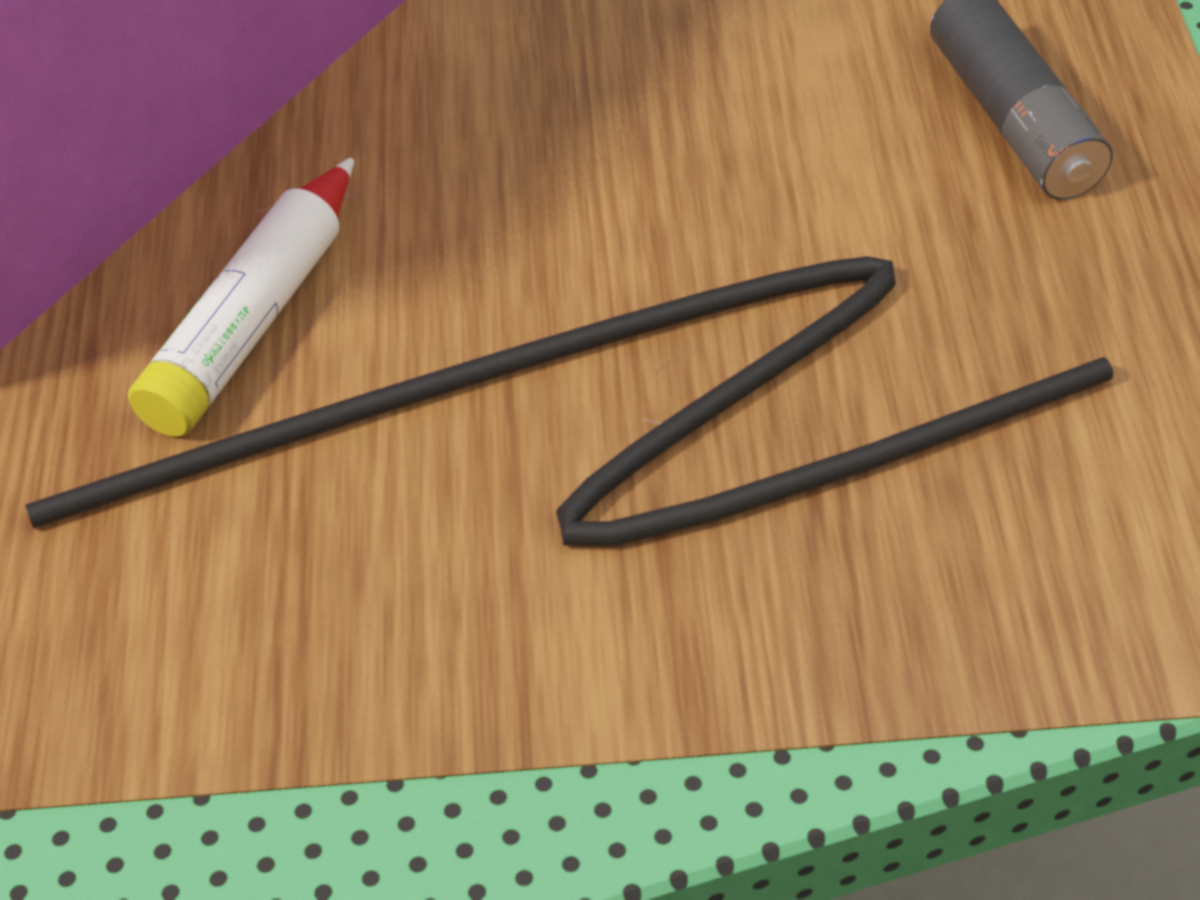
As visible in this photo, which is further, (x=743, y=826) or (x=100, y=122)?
(x=100, y=122)

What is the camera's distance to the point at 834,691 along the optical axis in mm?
450

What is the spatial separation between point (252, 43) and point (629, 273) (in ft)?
0.413

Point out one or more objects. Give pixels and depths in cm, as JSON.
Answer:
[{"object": "marker", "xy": [240, 305], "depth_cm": 51.3}]

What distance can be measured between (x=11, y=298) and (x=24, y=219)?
2.2cm

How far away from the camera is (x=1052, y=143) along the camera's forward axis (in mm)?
536

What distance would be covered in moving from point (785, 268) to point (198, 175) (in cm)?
16.6

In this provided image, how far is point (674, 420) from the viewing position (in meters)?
0.495

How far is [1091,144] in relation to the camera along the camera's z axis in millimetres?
535

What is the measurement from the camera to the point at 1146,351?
1.679 ft

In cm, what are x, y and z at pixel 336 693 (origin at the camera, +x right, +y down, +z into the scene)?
(-5.9, 5.4, 45.5)

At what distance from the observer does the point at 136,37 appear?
52.3cm

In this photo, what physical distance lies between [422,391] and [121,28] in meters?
0.121

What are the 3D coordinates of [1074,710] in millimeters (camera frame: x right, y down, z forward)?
(104, 57, 444)

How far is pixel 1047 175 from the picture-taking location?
0.538 meters

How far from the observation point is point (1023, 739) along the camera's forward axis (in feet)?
1.448

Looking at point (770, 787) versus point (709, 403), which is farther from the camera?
point (709, 403)

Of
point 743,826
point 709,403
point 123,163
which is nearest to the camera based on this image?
point 743,826
